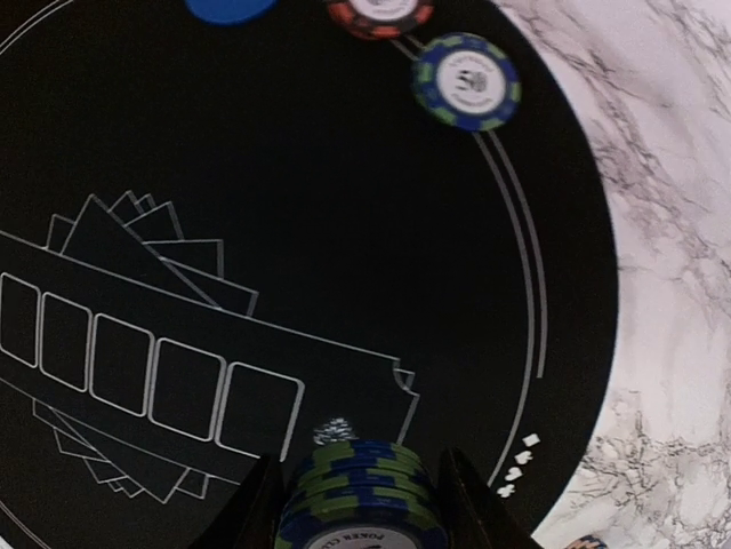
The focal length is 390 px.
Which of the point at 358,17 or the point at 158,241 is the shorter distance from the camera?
point at 358,17

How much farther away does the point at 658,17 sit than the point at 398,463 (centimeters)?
6

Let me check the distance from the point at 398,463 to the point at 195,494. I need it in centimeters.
14

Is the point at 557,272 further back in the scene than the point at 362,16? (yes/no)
yes

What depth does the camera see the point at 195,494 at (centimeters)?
17

